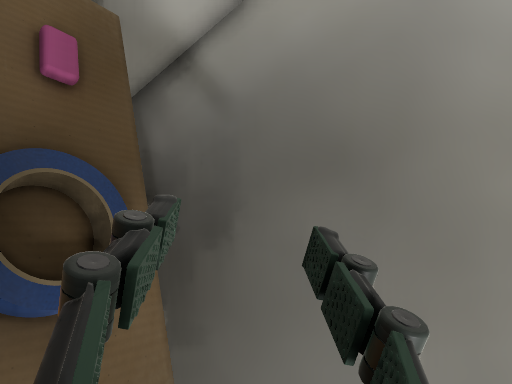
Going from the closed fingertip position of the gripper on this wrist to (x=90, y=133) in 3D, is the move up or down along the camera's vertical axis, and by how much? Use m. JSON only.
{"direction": "up", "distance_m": 0.080}

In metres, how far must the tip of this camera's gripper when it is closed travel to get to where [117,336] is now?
0.161

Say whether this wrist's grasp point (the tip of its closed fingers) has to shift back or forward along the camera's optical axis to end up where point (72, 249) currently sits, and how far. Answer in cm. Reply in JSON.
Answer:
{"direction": "forward", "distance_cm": 9.5}

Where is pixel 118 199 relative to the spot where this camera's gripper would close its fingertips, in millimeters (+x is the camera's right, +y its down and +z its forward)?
(-105, -21, 112)

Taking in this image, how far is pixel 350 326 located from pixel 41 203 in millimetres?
236

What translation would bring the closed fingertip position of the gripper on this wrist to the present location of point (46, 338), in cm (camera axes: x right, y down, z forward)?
(-13.1, 6.8, 6.0)

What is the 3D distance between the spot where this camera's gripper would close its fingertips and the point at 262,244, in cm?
25.4

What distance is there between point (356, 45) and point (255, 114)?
0.145 meters

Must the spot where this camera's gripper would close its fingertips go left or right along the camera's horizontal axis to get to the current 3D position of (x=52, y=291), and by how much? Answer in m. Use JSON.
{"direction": "left", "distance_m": 0.121}

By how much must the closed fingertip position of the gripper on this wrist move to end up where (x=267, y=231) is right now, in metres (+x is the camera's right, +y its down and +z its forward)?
(0.019, 0.020, 0.250)

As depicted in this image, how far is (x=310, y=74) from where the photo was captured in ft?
1.351

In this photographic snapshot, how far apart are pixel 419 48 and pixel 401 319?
310mm

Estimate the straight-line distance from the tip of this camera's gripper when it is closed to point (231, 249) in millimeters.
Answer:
285

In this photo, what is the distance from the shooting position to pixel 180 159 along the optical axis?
534mm

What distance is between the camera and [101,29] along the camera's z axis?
1.221 ft

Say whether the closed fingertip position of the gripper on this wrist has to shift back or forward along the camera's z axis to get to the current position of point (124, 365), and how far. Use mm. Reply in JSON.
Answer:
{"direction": "forward", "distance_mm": 93}

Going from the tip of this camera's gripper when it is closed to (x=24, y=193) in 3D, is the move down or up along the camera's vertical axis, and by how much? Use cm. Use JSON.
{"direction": "up", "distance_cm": 2.6}

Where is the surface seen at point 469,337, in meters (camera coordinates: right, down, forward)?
(0.173, 0.118, 0.283)

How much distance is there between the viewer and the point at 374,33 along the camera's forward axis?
0.370 m

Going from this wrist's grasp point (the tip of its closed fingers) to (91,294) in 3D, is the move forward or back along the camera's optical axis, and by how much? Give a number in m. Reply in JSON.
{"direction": "back", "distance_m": 0.076}
